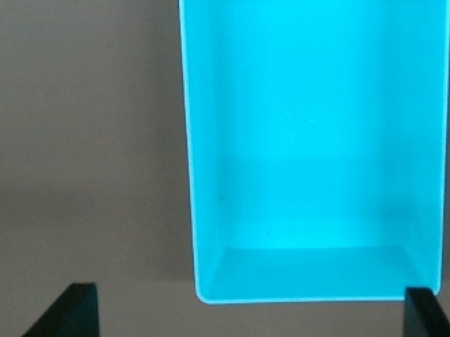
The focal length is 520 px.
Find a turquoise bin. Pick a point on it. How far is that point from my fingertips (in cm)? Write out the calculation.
Where the fingertips would meet: at (256, 298), depth ≈ 16.4 cm
Turquoise bin: at (315, 66), depth ≈ 56.4 cm
Ahead = object depth - fingertip depth = 56.4 - 16.4 = 40.0 cm
Right of the fingertips ≈ 3.8 cm
Down from the fingertips ≈ -10.5 cm
Distance = √(ahead² + right² + down²) = √(40.0² + 3.8² + (-10.5)²) = 41.5 cm
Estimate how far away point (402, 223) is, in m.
0.592
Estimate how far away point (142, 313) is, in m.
0.615
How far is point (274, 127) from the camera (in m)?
0.574
